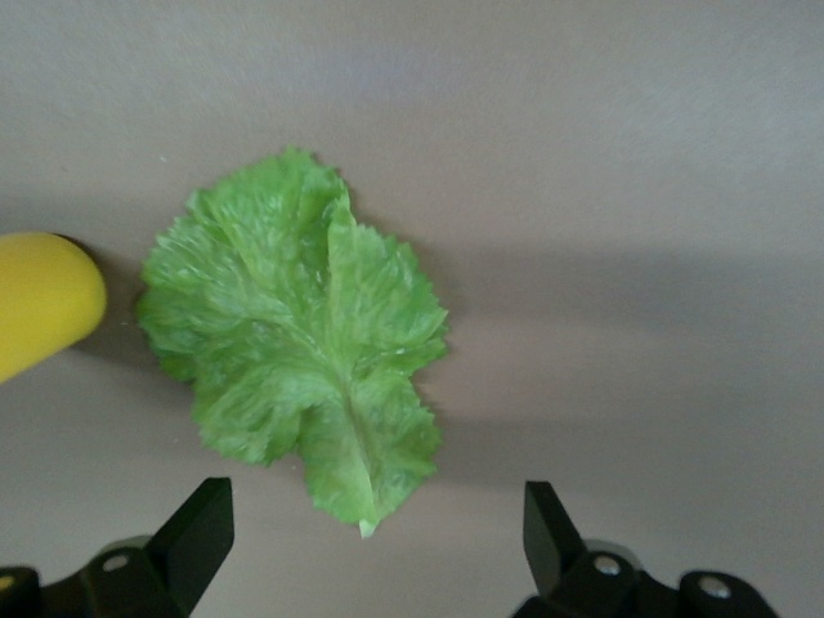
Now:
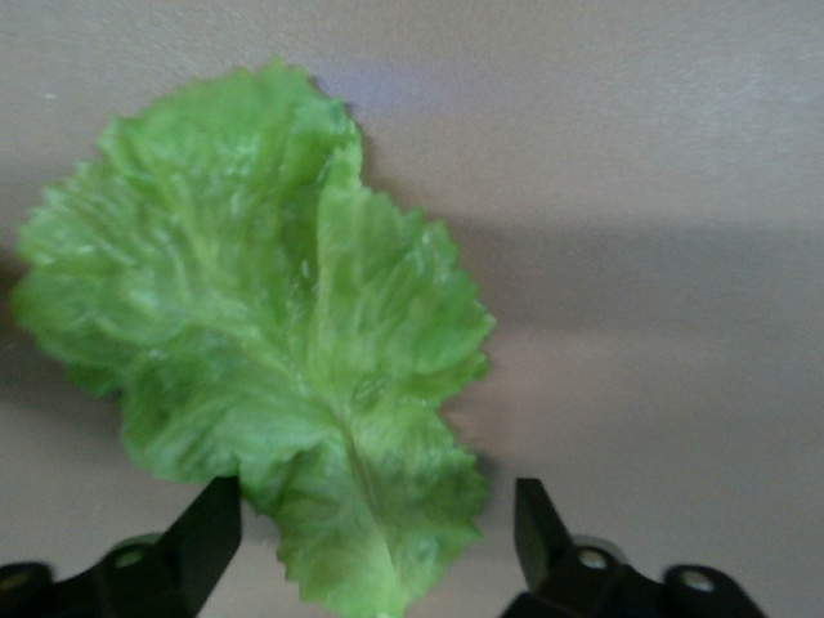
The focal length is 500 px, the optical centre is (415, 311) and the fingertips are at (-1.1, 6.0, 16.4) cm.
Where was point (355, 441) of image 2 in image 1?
[352, 399]
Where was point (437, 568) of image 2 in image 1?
[404, 491]
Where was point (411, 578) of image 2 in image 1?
[386, 498]
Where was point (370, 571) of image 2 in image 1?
[356, 490]
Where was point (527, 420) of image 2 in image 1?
[472, 388]
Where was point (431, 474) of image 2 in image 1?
[403, 425]
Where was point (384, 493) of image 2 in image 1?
[369, 437]
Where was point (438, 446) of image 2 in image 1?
[409, 405]
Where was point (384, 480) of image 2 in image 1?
[370, 428]
